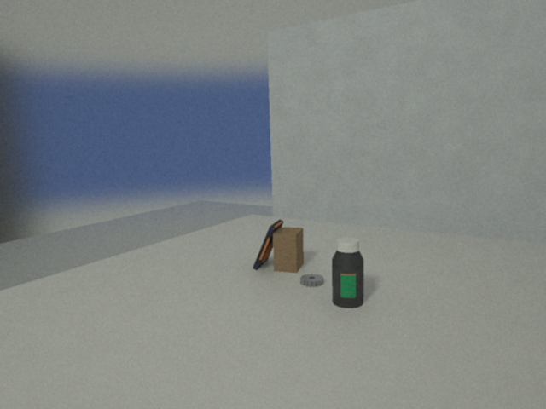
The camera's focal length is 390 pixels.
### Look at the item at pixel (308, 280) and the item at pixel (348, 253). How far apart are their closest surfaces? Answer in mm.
46 millimetres

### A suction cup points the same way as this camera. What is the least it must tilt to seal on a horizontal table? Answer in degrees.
80 degrees

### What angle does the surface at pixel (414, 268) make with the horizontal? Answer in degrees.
0 degrees

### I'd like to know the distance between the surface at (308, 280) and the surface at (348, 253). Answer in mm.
112 millimetres

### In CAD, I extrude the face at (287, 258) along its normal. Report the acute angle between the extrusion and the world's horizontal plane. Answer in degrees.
0 degrees

